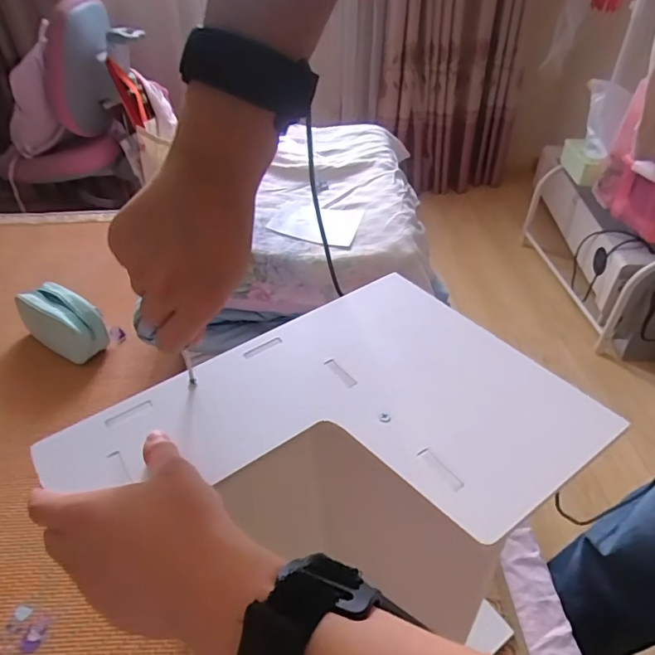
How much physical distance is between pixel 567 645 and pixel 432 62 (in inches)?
88.14

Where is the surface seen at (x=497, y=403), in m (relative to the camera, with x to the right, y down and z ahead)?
(0.109, 0.049, 0.301)

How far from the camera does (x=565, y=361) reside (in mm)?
1547

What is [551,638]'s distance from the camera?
0.495 metres

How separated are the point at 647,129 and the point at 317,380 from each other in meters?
1.318

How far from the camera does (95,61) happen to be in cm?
156.3

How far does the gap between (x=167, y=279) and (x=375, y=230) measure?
1.713 feet

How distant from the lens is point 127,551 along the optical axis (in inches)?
8.40

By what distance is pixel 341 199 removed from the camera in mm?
815

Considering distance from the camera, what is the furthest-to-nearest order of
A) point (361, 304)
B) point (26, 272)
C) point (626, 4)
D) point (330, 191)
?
point (626, 4) > point (26, 272) > point (330, 191) > point (361, 304)

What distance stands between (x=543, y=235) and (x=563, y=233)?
0.235ft

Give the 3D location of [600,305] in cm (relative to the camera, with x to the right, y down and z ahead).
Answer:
(91.1, -7.3, 157.0)

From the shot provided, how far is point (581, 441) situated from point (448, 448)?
0.075 m

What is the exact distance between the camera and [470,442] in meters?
0.280

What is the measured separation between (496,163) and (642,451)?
61.86 inches

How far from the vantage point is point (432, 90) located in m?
2.177

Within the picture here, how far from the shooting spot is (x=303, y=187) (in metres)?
0.847

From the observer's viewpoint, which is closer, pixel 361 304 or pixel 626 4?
pixel 361 304

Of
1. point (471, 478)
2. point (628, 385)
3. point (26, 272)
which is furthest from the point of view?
point (628, 385)

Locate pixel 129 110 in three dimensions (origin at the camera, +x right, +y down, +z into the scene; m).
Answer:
(-0.704, -0.772, 1.677)

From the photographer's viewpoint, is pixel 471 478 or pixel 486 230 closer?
pixel 471 478

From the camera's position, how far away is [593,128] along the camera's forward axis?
1584mm
